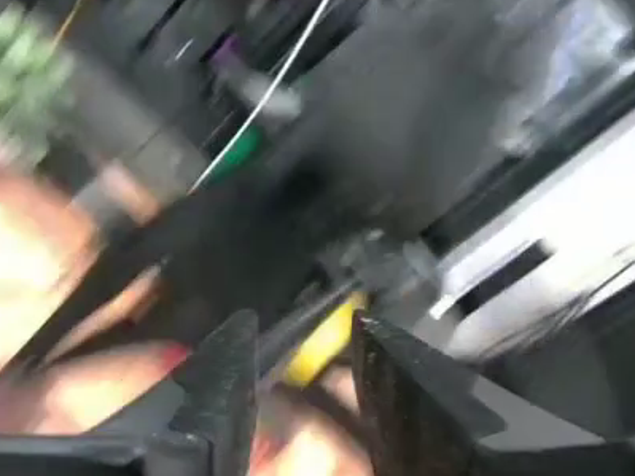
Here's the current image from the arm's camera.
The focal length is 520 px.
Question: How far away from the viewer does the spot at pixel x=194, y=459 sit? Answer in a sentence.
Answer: Relative to the camera, the spot at pixel x=194, y=459 sits at a depth of 49 mm.

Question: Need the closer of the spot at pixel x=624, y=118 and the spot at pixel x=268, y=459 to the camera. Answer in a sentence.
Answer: Of the spot at pixel x=624, y=118 and the spot at pixel x=268, y=459, nearest the camera position is the spot at pixel x=268, y=459.

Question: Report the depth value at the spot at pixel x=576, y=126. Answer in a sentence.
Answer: From where the picture was taken, the spot at pixel x=576, y=126 is about 3408 mm away.

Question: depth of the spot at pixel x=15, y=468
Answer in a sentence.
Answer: The range from the camera to the spot at pixel x=15, y=468 is 33 mm.

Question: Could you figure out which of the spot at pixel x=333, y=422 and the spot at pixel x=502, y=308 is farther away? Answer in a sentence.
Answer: Comparing the spot at pixel x=333, y=422 with the spot at pixel x=502, y=308, the object at greater depth is the spot at pixel x=502, y=308.

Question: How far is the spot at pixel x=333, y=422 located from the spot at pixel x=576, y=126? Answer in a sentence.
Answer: From the spot at pixel x=333, y=422 to the spot at pixel x=576, y=126 it is 3260 mm.

